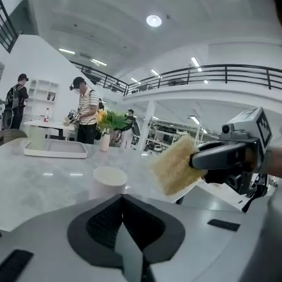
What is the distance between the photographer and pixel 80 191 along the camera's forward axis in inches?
8.69

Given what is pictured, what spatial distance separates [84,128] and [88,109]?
322 mm

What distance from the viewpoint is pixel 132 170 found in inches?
19.16

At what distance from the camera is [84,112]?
138.0cm

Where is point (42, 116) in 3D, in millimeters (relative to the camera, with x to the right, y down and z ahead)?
(-2970, -841, 1998)

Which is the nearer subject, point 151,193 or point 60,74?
point 151,193

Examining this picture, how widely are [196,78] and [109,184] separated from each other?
4.08 metres

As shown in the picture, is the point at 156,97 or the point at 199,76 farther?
the point at 156,97

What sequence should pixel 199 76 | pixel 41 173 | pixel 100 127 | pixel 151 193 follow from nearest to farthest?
pixel 41 173 → pixel 151 193 → pixel 100 127 → pixel 199 76

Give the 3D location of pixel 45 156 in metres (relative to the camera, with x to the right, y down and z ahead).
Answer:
(-0.414, 0.064, 0.294)

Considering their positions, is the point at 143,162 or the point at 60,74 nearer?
the point at 143,162

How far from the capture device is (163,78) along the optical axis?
3841mm

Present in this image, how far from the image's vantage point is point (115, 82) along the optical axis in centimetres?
478.3

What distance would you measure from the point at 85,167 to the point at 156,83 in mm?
4624

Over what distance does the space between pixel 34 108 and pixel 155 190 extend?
12.258 feet

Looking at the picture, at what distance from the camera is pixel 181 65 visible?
3.27 m

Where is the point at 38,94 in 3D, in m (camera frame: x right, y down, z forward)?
(-3.026, -1.535, 1.797)

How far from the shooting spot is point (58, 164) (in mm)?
292

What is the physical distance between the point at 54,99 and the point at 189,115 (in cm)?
543.9

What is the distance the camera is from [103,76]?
4.41 metres

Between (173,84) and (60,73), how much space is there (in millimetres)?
4066

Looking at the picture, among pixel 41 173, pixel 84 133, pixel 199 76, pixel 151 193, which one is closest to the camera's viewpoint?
pixel 41 173

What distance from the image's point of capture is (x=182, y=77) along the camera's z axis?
3.17m
